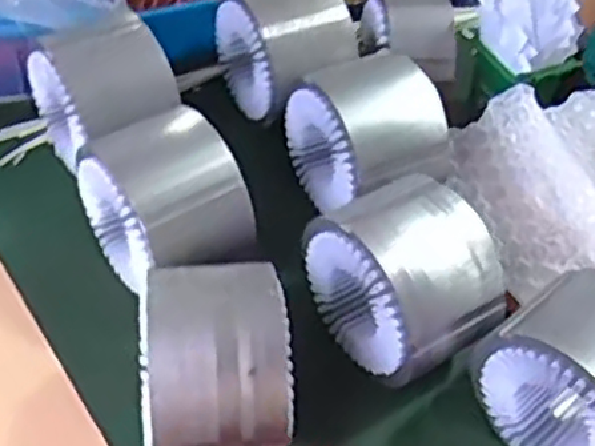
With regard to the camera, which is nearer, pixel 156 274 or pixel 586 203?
pixel 156 274

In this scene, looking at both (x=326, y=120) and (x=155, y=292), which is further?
(x=326, y=120)

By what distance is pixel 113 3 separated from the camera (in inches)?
36.37

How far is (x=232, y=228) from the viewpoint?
29.61 inches

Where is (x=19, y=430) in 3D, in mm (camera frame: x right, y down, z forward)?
(-237, 176, 730)

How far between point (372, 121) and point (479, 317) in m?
0.258

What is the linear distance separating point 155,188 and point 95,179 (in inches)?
2.33

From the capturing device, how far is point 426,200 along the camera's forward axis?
0.721m

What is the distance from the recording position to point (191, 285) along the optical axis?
659 millimetres

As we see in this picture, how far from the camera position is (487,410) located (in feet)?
2.445

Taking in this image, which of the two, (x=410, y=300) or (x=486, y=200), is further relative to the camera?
(x=486, y=200)

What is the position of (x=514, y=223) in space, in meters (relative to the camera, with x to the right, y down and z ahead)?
(0.211, -0.001, 0.847)

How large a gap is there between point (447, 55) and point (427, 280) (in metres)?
0.329

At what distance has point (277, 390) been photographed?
0.626 meters

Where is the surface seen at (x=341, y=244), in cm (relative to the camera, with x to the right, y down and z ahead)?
(3.6, 1.7, 72.1)

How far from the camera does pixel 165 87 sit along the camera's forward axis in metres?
0.853

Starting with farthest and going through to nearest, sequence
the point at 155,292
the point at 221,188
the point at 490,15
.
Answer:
the point at 490,15 > the point at 221,188 > the point at 155,292

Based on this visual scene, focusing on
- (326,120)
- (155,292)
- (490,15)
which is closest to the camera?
(155,292)

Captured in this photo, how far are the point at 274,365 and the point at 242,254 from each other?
6.22 inches

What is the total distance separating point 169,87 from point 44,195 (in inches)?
7.68

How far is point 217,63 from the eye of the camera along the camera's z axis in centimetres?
101.5

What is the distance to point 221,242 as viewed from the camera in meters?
0.753

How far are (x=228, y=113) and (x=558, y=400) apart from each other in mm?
522
